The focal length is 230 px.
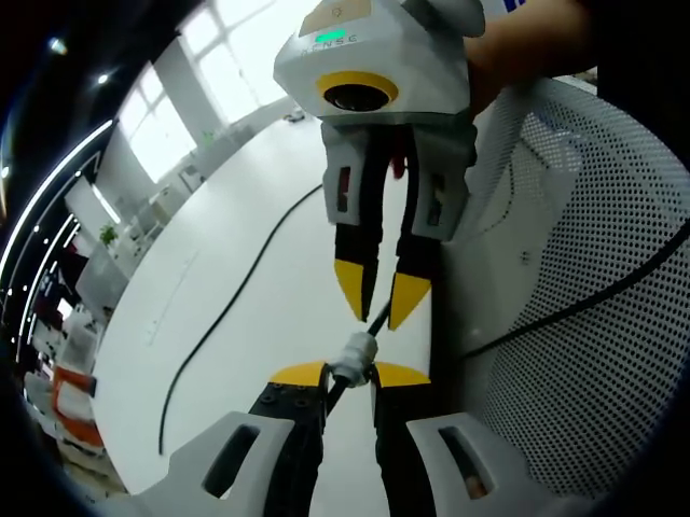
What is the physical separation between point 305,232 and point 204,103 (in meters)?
2.651

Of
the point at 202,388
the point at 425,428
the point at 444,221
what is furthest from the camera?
the point at 202,388

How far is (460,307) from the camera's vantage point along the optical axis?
0.219m

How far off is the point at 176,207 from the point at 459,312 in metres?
3.407

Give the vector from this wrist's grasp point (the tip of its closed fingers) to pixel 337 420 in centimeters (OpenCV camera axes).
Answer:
(-1.4, 10.1, 7.2)

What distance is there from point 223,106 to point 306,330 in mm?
2775

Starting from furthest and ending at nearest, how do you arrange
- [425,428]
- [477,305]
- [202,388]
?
[202,388]
[477,305]
[425,428]

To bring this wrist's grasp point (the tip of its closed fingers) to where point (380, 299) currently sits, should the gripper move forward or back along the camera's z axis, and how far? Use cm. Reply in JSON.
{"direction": "forward", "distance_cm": 15.0}

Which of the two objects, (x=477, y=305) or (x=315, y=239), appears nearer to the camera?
(x=477, y=305)

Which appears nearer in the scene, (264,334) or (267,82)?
(264,334)

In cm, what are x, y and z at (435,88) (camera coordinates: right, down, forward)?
(2.7, -5.4, 5.2)

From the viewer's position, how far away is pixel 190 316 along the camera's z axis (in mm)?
363

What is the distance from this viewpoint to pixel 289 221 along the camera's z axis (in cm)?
44.3

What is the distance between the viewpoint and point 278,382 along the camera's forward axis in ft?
0.263

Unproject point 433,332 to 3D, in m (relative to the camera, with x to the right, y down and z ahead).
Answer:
(0.094, 0.078, 0.230)

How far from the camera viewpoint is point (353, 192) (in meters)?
0.125

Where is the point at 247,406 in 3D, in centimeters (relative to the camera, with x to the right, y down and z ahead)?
(-12.4, 17.9, 21.9)

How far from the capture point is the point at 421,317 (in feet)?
0.766

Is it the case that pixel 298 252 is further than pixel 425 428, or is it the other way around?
pixel 298 252

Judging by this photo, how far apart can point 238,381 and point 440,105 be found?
334mm

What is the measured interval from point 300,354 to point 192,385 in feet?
0.683

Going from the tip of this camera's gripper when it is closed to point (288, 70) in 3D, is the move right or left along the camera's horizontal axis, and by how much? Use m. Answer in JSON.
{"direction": "left", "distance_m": 0.022}

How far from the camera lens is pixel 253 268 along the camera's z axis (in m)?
0.382

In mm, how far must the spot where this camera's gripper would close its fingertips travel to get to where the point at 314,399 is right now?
46

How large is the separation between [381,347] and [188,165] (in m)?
3.223

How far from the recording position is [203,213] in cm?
70.2

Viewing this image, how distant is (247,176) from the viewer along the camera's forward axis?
2.553 feet
